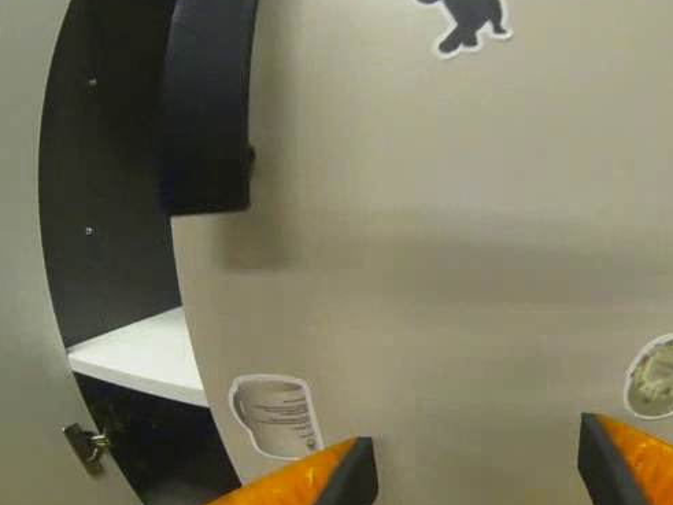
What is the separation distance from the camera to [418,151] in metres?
0.15

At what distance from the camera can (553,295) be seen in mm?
147

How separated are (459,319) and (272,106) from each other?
11.8 centimetres

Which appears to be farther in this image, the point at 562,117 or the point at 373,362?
the point at 373,362

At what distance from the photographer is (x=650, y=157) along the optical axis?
5.02 inches

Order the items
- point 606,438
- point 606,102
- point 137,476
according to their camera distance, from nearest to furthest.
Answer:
point 606,438, point 606,102, point 137,476

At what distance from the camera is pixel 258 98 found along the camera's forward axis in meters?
0.16

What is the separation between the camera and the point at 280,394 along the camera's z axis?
0.18m

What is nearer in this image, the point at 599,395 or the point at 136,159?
the point at 599,395

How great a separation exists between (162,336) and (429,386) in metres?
0.31

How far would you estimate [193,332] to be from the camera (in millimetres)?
188

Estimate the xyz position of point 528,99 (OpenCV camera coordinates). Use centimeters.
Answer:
(6.7, -6.4, 13.7)

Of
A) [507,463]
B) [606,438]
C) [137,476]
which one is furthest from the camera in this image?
[137,476]

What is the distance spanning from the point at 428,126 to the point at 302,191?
5.4cm

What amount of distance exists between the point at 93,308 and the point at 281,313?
304 mm

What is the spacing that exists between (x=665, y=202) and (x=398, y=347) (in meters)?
0.12

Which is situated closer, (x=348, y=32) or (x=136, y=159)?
(x=348, y=32)

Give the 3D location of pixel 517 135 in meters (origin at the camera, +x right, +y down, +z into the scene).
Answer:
(0.063, -0.049, 0.141)

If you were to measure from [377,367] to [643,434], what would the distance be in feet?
0.34

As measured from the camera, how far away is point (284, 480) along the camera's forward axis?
117 millimetres

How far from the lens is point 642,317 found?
0.453 feet

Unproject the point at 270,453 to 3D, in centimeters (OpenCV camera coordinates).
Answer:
(-3.8, 10.9, 19.2)

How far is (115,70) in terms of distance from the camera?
387 mm
